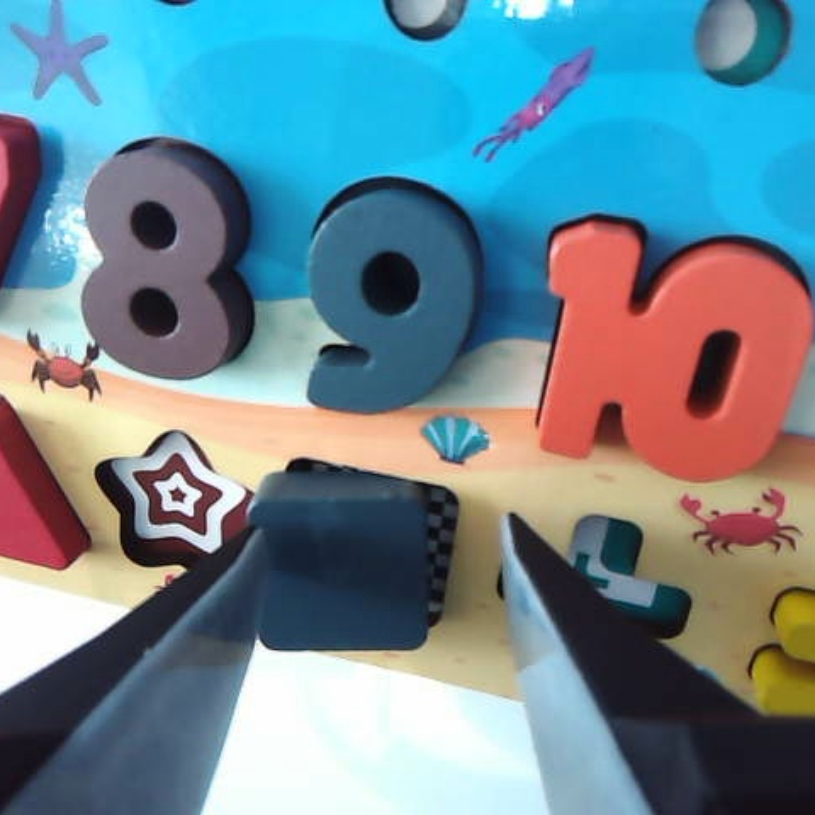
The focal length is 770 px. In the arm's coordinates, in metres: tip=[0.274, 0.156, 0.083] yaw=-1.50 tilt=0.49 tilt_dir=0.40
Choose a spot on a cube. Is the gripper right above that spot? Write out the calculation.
Cube: at (345, 557)
Going straight down, the gripper lands at: (382, 541)
Offset right in the image ~ -0.006 m
Offset up in the image ~ -0.004 m
Image right, in the arm's axes = (cos(yaw), sin(yaw)) = (cos(-1.50), sin(-1.50)) = (0.071, -0.997)
Image up, in the arm's axes = (-sin(yaw), cos(yaw)) = (0.997, 0.071)
Move = offset right * image right + offset up * image up = -0.006 * (0.071, -0.997) + (-0.004) * (0.997, 0.071) = (-0.004, 0.006) m
New position = tip + move = (0.274, 0.156) + (-0.004, 0.006) = (0.270, 0.162) m
Length of the move = sqrt((-0.004)**2 + 0.006**2) = 0.007 m
Lined up (within 0.02 m)? 0.007 < 0.02, so yes
